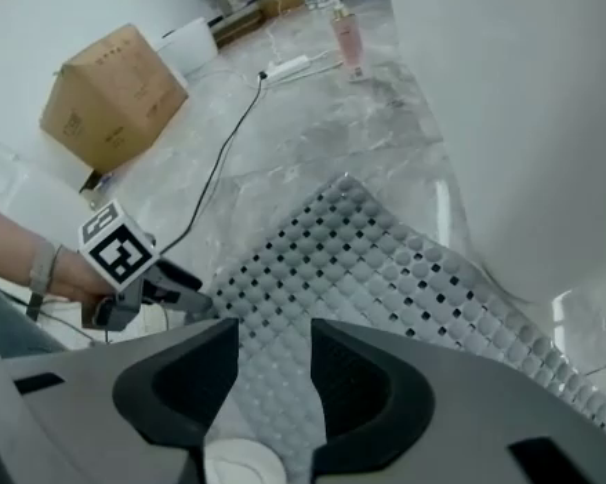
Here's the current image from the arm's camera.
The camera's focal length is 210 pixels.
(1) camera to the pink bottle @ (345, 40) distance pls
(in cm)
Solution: The pink bottle @ (345, 40) sits about 38.7 centimetres away.
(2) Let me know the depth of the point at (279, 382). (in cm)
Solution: About 26.3 centimetres from the camera.
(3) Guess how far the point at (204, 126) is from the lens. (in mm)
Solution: It's 713 millimetres away.
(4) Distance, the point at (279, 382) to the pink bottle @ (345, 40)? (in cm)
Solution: Roughly 72.5 centimetres in a straight line.
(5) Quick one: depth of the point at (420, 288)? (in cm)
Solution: Approximately 25.5 centimetres.
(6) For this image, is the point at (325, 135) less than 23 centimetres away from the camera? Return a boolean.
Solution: false
